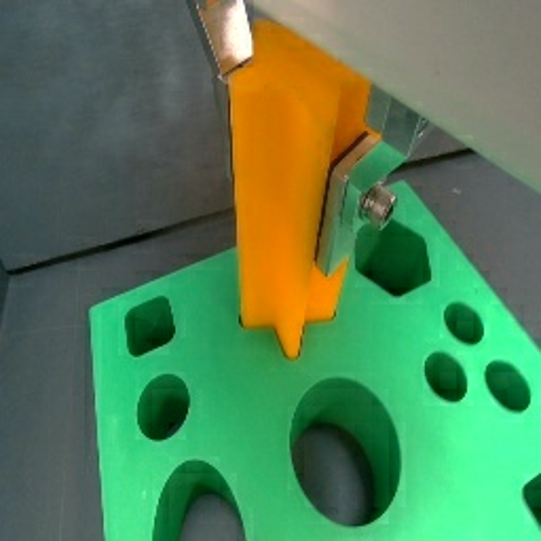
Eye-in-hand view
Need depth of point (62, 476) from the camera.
7.6 inches

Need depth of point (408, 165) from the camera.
13.2 inches

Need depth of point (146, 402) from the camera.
6.8 inches

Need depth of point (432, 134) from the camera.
13.0 inches

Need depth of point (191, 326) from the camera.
7.3 inches

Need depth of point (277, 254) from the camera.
5.8 inches

